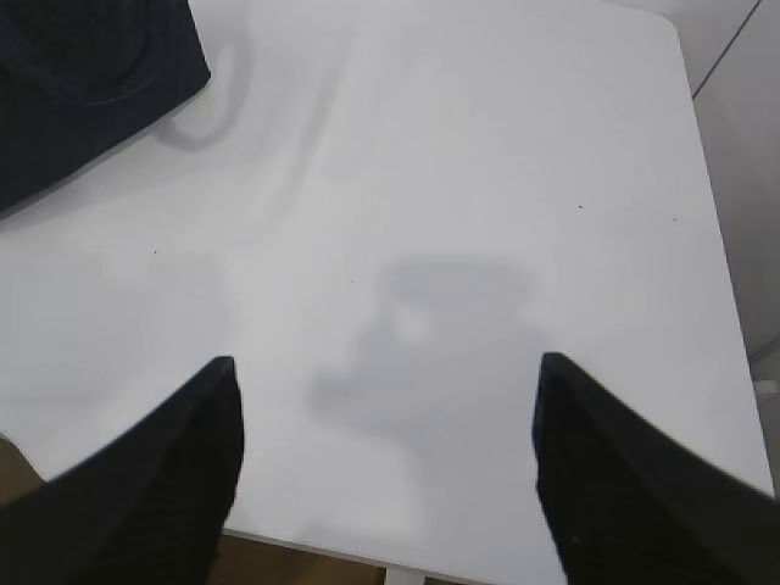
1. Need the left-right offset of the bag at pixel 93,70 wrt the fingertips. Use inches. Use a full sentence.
Compared with the fingertips, the bag at pixel 93,70 sits off to the side by 6.4 inches left.
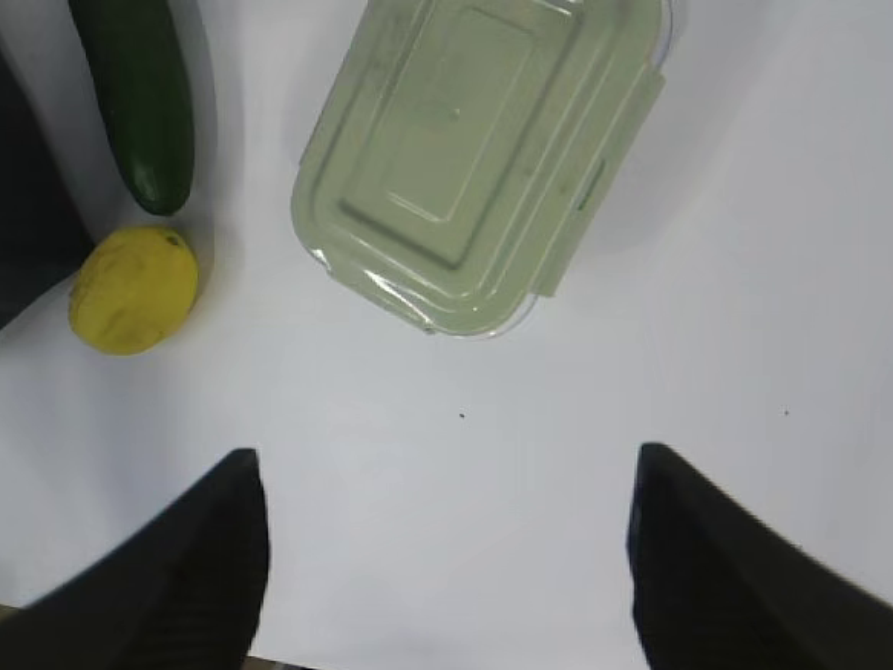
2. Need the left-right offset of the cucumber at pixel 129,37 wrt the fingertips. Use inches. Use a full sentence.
Compared with the fingertips, the cucumber at pixel 129,37 sits off to the side by 5.2 inches left.
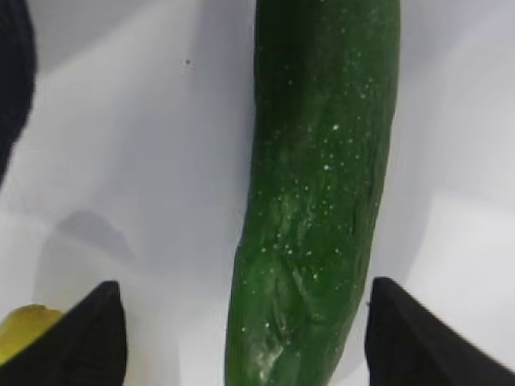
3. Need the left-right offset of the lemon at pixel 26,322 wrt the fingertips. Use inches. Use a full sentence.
Compared with the fingertips, the lemon at pixel 26,322 sits off to the side by 3.1 inches left.
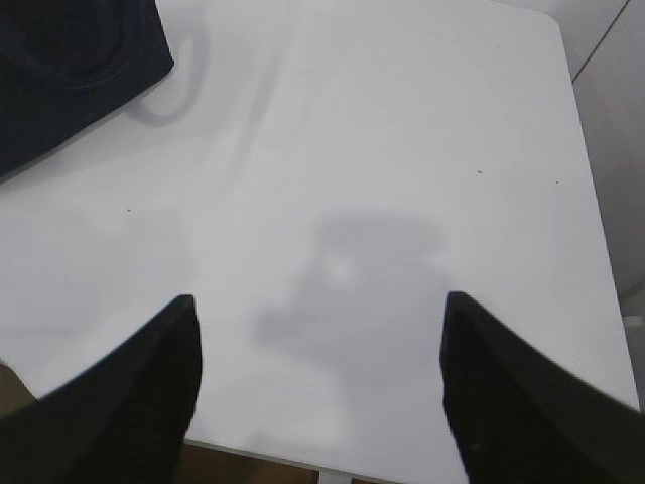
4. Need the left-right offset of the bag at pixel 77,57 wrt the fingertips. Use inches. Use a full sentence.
Compared with the fingertips, the bag at pixel 77,57 sits off to the side by 6.4 inches left.
